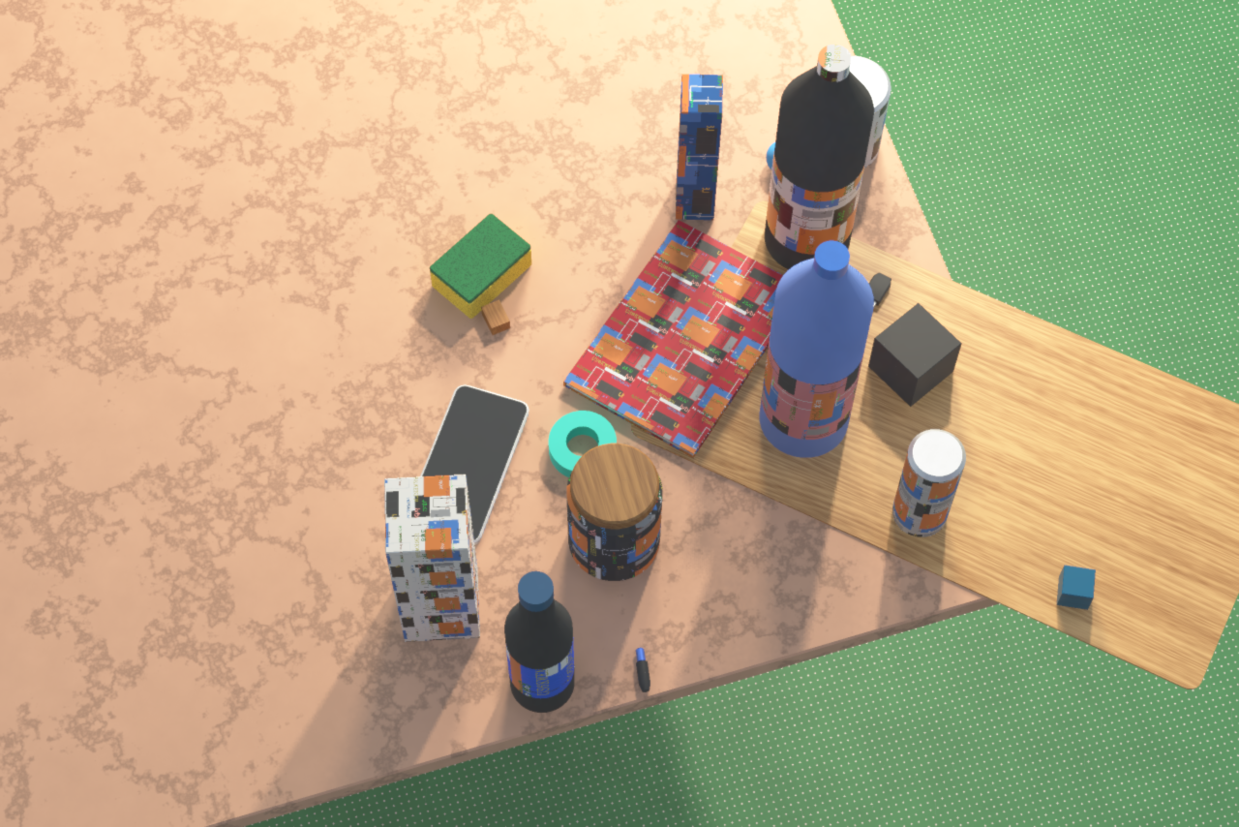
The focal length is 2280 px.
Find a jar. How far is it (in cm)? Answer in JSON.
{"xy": [614, 511], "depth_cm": 204.7}
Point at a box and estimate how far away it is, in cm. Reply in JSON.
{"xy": [432, 557], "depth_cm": 195.7}
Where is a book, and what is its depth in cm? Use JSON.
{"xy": [680, 339], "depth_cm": 226.2}
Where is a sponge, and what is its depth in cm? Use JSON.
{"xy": [480, 265], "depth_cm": 227.1}
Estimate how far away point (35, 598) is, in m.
2.149
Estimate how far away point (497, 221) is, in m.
2.294
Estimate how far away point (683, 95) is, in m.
2.175
